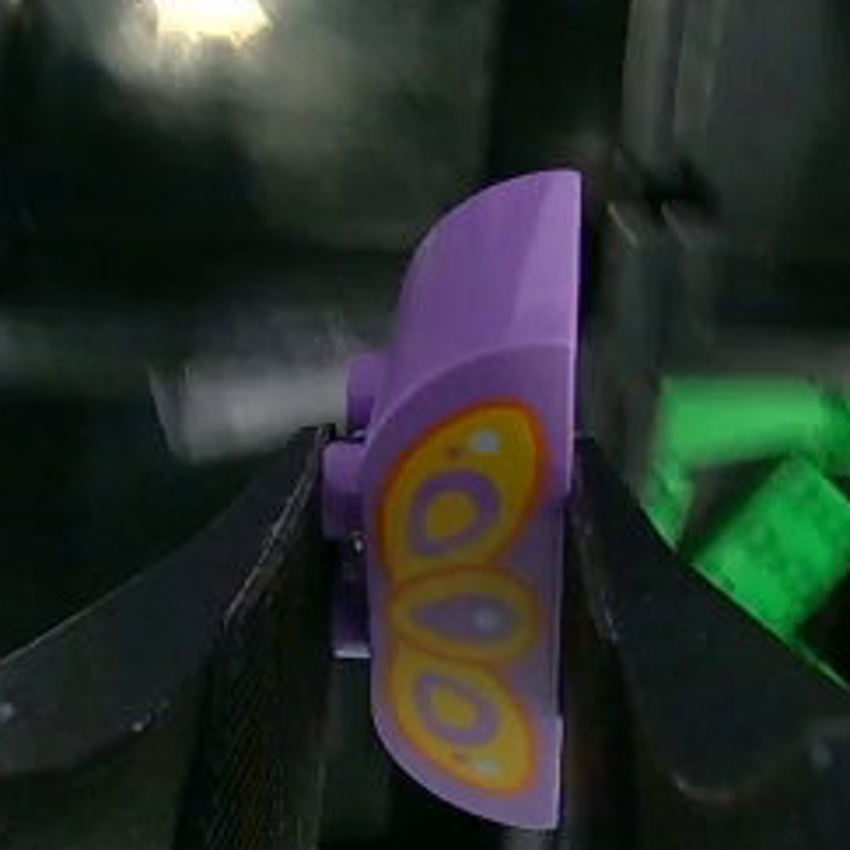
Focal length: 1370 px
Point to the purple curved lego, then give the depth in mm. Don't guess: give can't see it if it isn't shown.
(470,599), 127 mm

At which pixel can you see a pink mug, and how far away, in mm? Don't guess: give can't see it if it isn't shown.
can't see it

